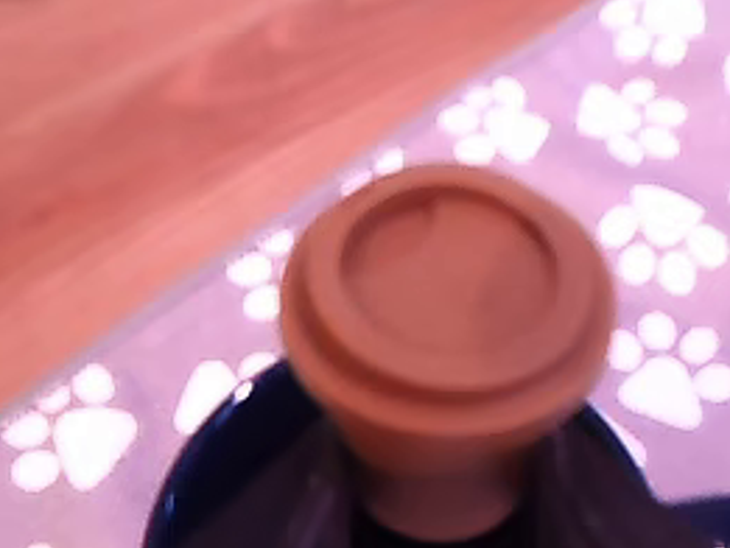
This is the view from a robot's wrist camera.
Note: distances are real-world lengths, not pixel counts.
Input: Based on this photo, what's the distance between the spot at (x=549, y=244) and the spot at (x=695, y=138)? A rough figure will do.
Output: ~273 mm
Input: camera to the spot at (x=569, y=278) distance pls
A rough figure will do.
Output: ~108 mm
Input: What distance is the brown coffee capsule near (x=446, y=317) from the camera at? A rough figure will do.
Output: ~108 mm
